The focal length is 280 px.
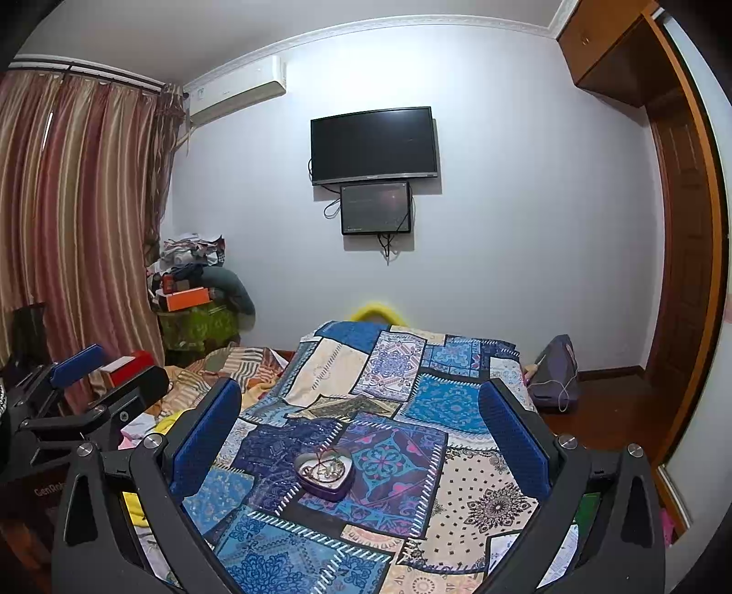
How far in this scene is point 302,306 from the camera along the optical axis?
184.2cm

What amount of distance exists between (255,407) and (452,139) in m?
1.618

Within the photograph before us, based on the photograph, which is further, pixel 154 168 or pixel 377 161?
pixel 154 168

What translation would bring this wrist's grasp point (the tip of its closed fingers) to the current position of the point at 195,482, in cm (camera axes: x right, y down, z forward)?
(-5.7, 2.6, -5.8)

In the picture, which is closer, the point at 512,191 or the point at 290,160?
the point at 512,191

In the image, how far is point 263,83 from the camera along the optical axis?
1394 millimetres

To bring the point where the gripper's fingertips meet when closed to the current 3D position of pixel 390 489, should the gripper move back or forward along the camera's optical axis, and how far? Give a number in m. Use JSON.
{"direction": "forward", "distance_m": 0.254}

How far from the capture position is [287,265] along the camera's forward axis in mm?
1800

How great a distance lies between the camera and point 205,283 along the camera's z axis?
1611 millimetres

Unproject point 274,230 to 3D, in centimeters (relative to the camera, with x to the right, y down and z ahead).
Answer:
(-53.9, -47.5, 176.3)

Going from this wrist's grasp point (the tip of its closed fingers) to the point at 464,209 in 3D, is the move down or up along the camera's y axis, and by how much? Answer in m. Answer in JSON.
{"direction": "up", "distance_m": 0.560}

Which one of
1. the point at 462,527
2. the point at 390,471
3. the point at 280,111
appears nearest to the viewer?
the point at 462,527

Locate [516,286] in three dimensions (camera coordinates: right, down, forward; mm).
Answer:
(939, -92, 1471)

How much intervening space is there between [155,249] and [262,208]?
1002mm

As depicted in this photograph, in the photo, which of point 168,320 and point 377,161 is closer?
point 377,161

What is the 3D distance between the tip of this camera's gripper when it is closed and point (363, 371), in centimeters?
76.0

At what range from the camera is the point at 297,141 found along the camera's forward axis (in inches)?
62.51

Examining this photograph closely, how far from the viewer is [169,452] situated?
65mm

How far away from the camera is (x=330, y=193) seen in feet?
5.325

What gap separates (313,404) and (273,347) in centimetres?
135.6

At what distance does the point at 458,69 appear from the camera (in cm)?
121.8

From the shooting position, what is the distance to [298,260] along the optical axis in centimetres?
177.3

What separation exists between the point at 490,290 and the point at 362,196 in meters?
0.915

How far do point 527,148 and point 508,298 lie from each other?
922 millimetres

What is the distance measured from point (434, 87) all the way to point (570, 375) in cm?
187.2

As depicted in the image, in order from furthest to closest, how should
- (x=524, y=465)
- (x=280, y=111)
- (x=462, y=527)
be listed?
(x=280, y=111) > (x=462, y=527) > (x=524, y=465)

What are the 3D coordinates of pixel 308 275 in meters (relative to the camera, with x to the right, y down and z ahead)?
(-0.307, -0.172, 1.780)
